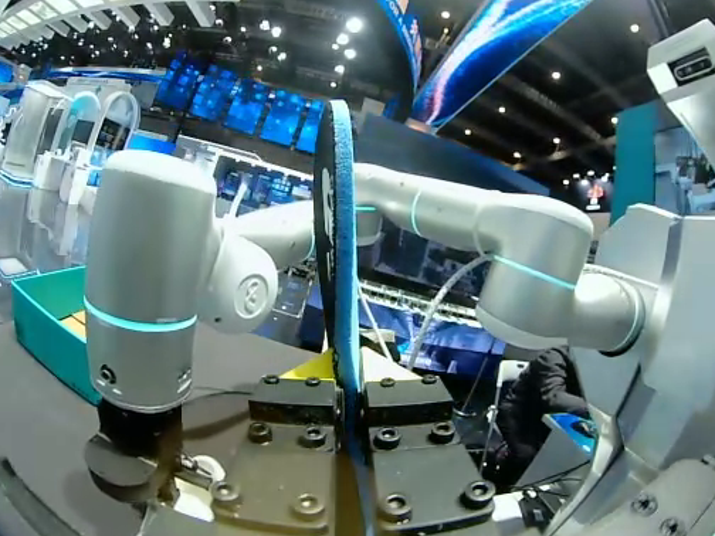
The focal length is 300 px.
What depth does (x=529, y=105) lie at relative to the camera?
15.389ft

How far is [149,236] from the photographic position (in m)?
0.152

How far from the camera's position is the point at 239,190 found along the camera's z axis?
5.718m

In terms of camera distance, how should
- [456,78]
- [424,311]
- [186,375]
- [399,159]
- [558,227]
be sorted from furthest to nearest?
1. [456,78]
2. [424,311]
3. [399,159]
4. [558,227]
5. [186,375]

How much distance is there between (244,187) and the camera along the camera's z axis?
18.775 ft

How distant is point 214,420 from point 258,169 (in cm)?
612.4

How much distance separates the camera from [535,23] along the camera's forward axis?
91.72 inches

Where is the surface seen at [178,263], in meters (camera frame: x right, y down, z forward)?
(-0.118, -0.001, 0.173)

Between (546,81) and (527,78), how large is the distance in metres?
0.394

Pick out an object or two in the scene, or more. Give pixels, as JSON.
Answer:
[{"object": "insole", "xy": [342, 255]}]

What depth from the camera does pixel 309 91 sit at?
582.9cm

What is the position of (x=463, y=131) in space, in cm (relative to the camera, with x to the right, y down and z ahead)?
(255.9, -326.8, 639.7)

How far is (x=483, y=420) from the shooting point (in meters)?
2.112

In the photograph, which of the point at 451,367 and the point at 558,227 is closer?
the point at 558,227

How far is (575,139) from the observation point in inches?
194.70

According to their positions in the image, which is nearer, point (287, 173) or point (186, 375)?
point (186, 375)

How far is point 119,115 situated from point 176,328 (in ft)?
20.043

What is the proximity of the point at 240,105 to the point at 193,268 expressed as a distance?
699.7 centimetres
